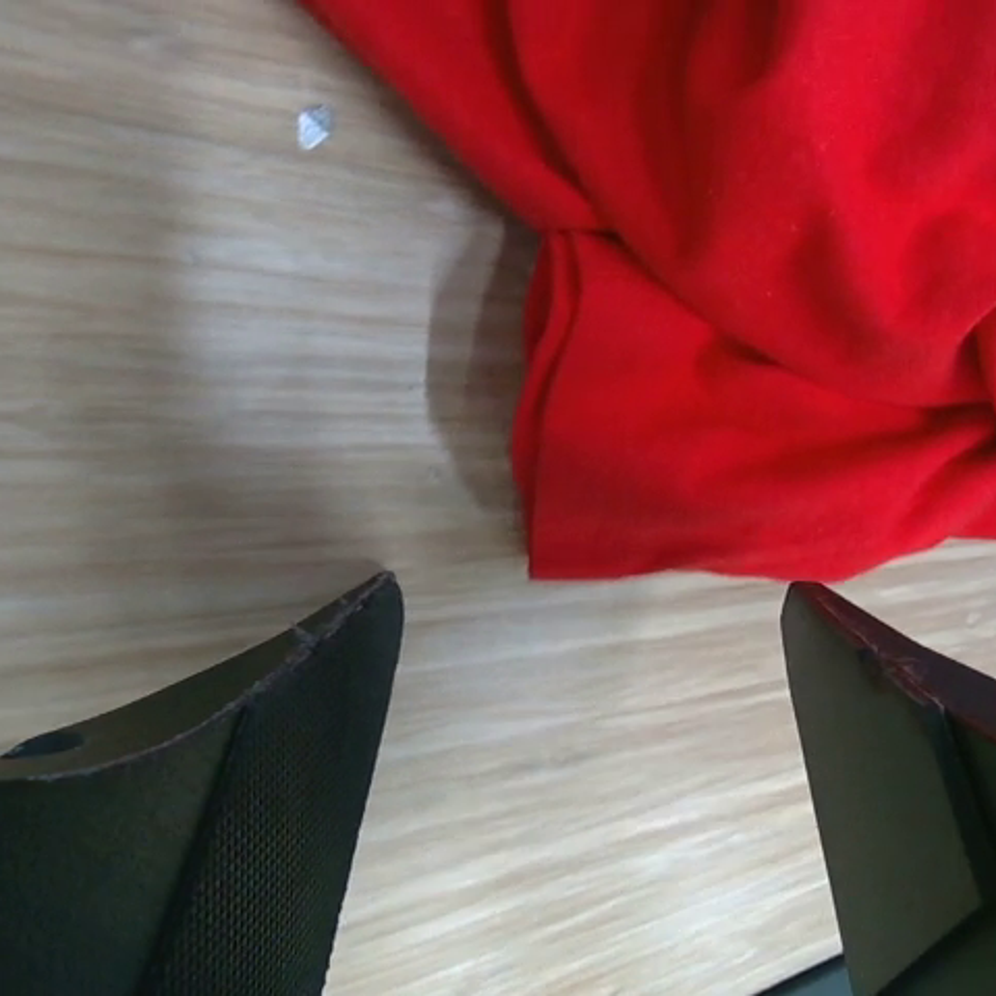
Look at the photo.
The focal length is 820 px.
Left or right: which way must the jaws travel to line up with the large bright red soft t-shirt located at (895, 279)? right
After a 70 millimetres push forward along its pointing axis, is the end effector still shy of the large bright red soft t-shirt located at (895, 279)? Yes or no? no
